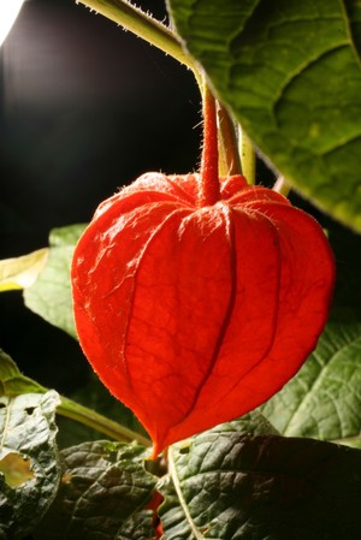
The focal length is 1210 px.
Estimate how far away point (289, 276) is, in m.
0.22
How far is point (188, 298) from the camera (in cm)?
21.3
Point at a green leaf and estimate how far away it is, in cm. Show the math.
Pixel: (101, 494)
Opposite edges: (36, 539), (143, 463)
Apparent span = √((143 − 36)² + (539 − 463)²) = 131 px
Actual span ≈ 2.8 cm
Distance = focal length × actual span / apparent span = 1210 × 2.8 / 131 = 25.9 cm
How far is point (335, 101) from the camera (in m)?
0.17
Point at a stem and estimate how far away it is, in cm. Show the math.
Pixel: (209, 152)
Opposite edges: (206, 84), (209, 205)
Apparent span = √((209 − 206)² + (205 − 84)²) = 121 px
Actual span ≈ 2.3 cm
Distance = focal length × actual span / apparent span = 1210 × 2.3 / 121 = 23.0 cm
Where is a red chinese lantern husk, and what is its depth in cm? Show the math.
Pixel: (197, 298)
Opposite edges: (111, 390), (289, 202)
Apparent span = √((289 − 111)² + (390 − 202)²) = 259 px
Actual span ≈ 4.7 cm
Distance = focal length × actual span / apparent span = 1210 × 4.7 / 259 = 22.0 cm
